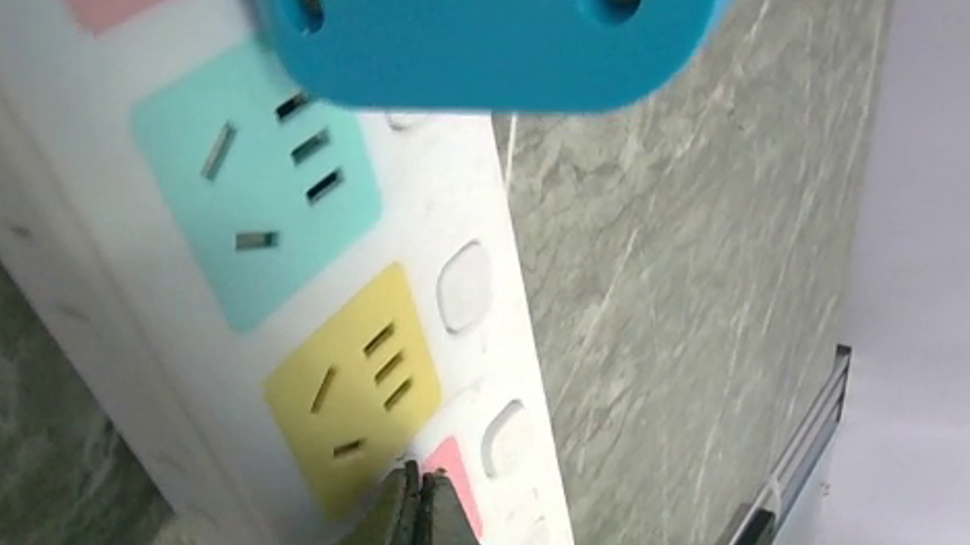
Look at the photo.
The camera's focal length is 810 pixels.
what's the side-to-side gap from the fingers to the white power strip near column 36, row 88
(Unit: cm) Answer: Left by 3.7cm.
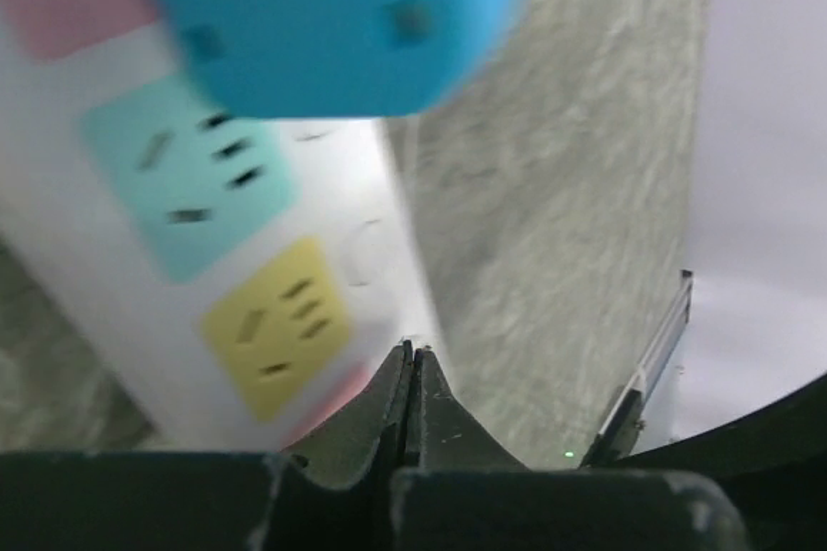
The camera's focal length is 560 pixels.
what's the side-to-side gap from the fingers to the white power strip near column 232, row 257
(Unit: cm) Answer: Left by 3.6cm.
